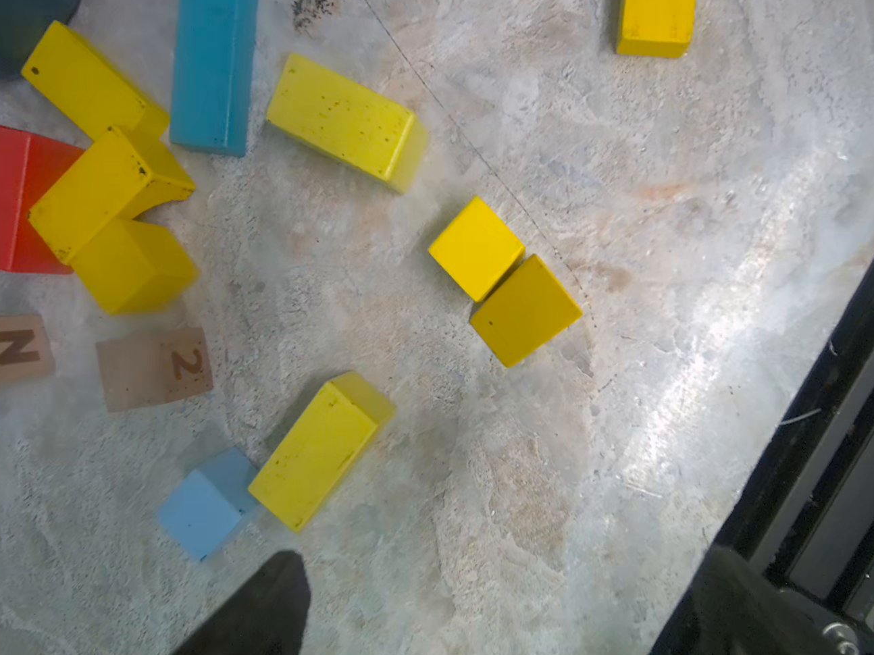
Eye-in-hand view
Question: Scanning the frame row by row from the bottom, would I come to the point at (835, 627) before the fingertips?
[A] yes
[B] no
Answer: A

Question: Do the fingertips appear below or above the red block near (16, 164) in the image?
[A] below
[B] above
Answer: A

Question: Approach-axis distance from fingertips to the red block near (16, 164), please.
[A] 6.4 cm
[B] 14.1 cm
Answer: B

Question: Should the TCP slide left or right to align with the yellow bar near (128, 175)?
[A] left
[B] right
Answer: A

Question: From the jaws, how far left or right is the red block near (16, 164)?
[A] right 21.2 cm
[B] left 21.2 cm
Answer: B

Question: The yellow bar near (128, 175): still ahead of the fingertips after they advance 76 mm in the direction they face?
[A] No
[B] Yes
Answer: B

